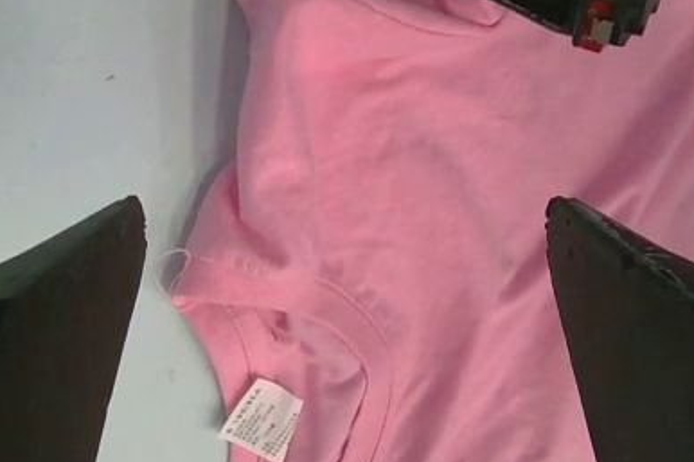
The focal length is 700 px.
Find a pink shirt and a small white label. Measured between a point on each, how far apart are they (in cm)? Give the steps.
Pink shirt: pixel (365, 274), depth ≈ 32.0 cm
Small white label: pixel (261, 423), depth ≈ 30.5 cm
Difference across the image ≈ 7.7 cm
Depth difference = 32.0 − 30.5 = 1.5 cm
Distance = √(difference across the image² + depth difference²) = √(7.7² + 1.5²) = 7.8 cm
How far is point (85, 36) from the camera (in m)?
0.242
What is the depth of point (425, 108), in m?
0.322
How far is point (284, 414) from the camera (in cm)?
30.9
